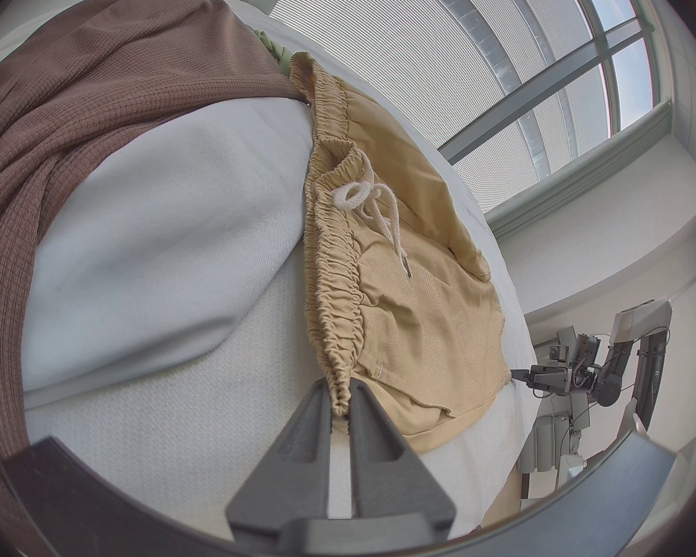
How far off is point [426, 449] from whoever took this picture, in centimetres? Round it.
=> 13 cm
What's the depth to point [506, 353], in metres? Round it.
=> 0.39 m
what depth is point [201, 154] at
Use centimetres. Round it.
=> 7 cm
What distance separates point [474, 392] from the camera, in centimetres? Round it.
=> 22 cm
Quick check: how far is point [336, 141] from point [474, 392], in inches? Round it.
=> 12 in
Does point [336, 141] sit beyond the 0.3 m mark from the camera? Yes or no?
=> no
